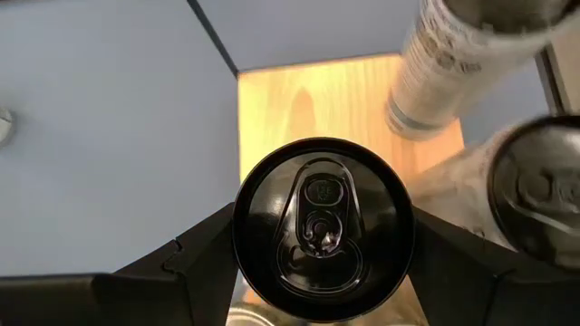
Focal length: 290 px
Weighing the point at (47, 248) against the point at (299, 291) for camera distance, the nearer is the point at (299, 291).
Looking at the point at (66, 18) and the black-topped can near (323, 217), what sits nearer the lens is the black-topped can near (323, 217).
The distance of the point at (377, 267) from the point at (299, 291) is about 2.5 centimetres.
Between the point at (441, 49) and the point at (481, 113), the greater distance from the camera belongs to the point at (481, 113).
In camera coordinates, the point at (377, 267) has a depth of 9.0 centimetres.
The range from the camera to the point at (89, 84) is 36.5 centimetres.
